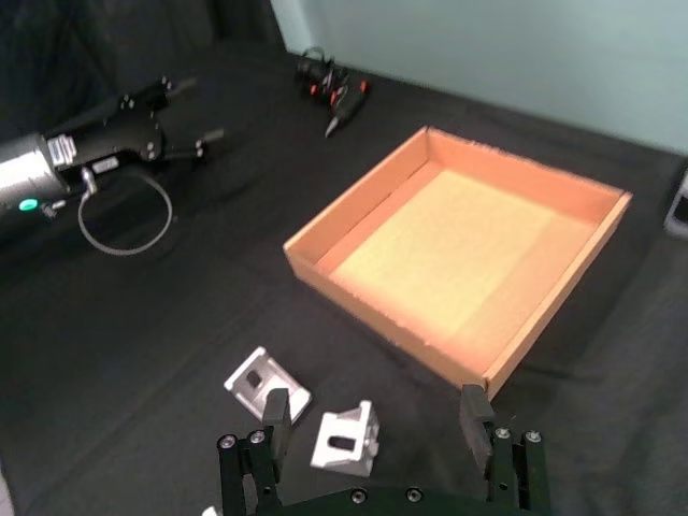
depth gap the surface at (161, 455) vs the surface at (640, 435) - 4.8 cm.
shallower of the surface at (59, 290) and the surface at (307, 282) - The surface at (307, 282).
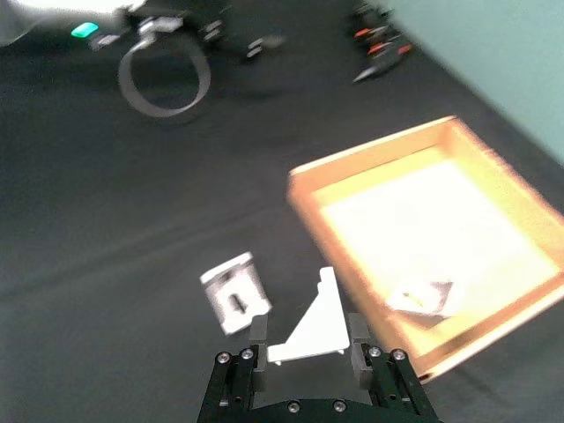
depth gap the surface at (43, 81) vs the surface at (481, 325) - 13.1 cm.
shallower of the surface at (188, 248) and the surface at (434, 100) - The surface at (188, 248).
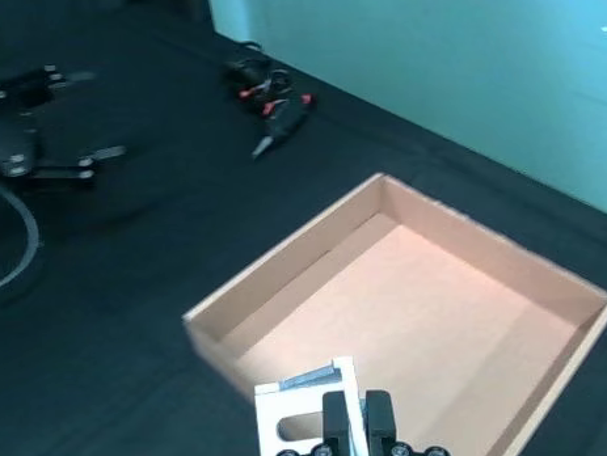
depth gap the surface at (321, 60) vs the surface at (540, 334) - 65.4 cm.
shallower of the surface at (287, 165) and the surface at (518, 91) - The surface at (287, 165).
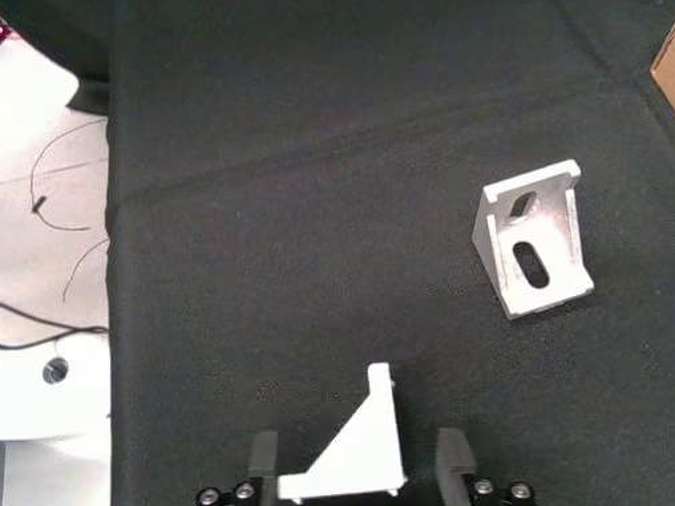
depth gap the surface at (198, 112) vs the surface at (158, 266) - 3.8 cm.
shallower of the surface at (480, 334) and the surface at (427, 88) - The surface at (480, 334).
